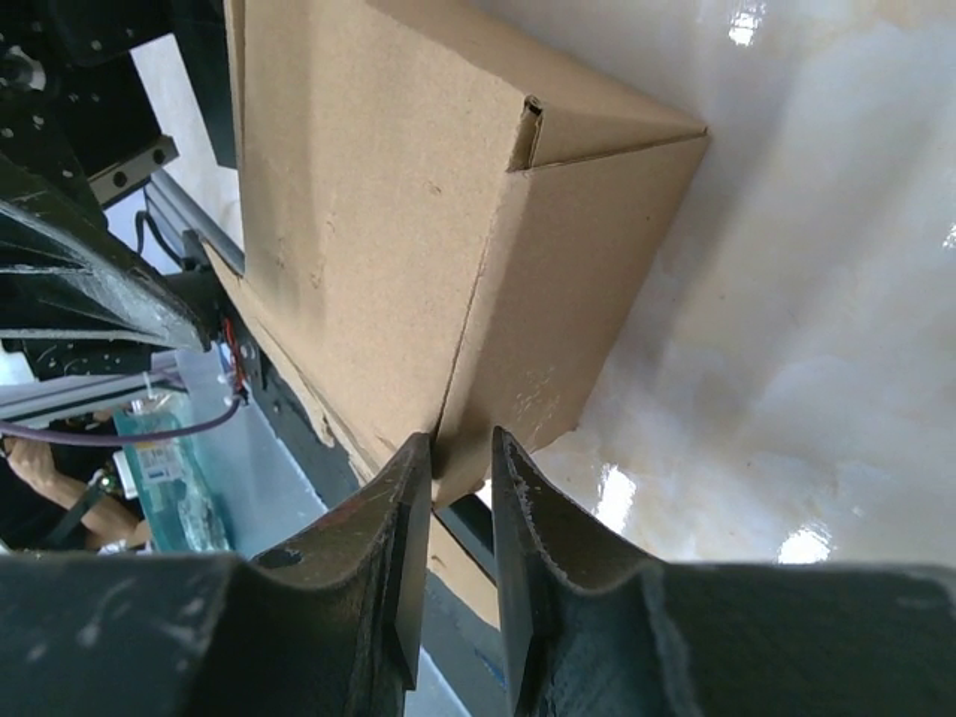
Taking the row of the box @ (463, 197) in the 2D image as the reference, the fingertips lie below it.
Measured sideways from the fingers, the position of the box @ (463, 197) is 0.1 cm right.
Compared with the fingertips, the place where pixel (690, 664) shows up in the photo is lower.
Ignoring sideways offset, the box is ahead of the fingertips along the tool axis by 1.2 cm.
